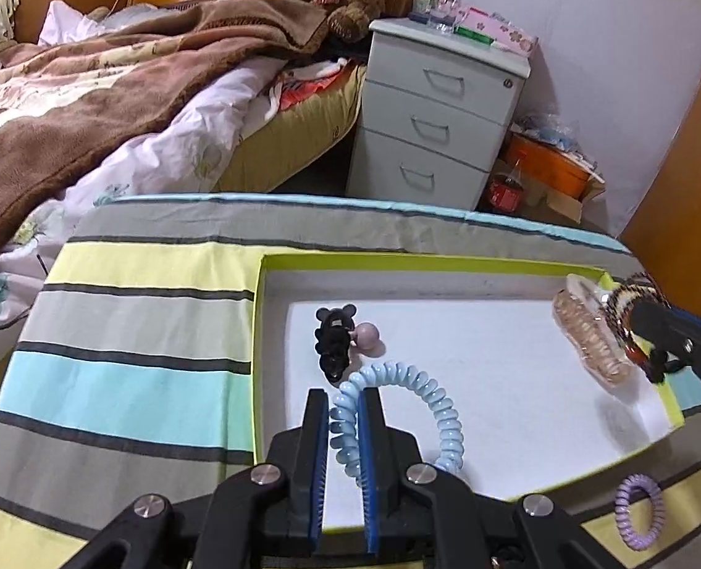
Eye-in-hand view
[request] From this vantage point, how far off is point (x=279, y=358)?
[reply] 204 millimeters
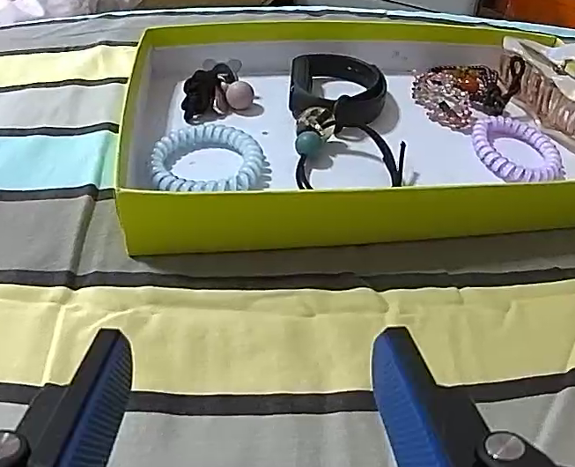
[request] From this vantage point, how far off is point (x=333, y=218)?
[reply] 208 millimeters
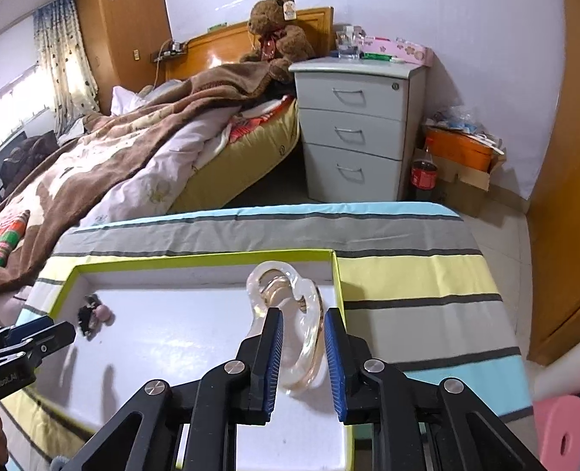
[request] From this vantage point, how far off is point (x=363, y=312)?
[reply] 183 millimeters
